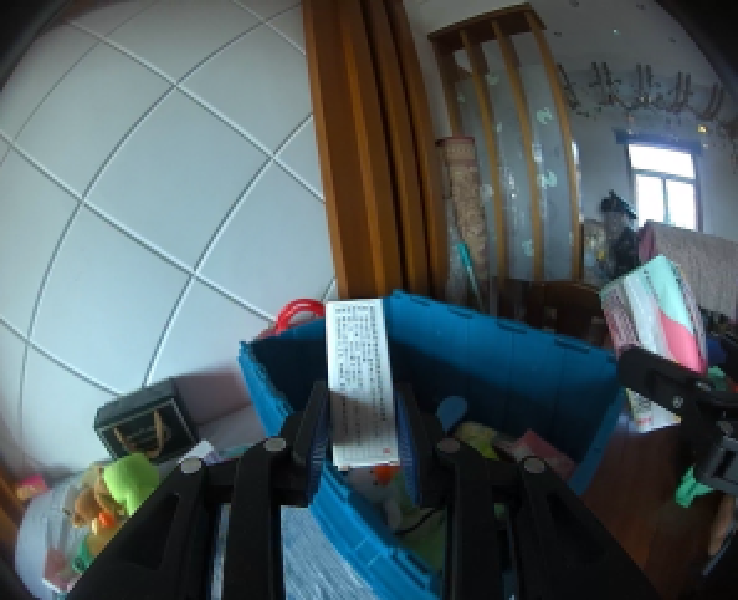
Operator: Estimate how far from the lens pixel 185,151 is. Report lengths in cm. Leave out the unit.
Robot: 58.3
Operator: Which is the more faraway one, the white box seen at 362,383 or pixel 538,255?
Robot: pixel 538,255
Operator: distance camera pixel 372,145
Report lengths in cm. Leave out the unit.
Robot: 79.1
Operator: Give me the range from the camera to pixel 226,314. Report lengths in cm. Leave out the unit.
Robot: 77.0
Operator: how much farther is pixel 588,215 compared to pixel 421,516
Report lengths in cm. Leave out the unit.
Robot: 237.2
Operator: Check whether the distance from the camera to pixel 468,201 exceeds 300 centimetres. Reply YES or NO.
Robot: NO.
